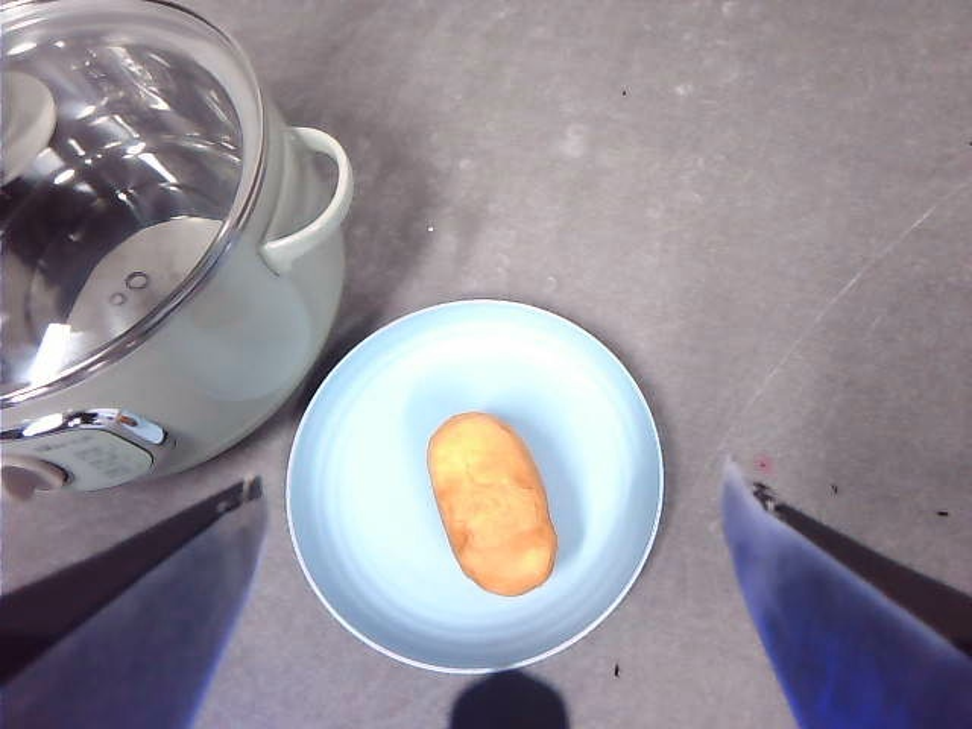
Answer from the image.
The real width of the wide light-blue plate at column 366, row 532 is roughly 199 mm.
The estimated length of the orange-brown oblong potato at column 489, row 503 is 89 mm.
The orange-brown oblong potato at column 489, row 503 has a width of 51 mm.
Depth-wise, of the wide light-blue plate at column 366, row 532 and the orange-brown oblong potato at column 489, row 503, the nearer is the orange-brown oblong potato.
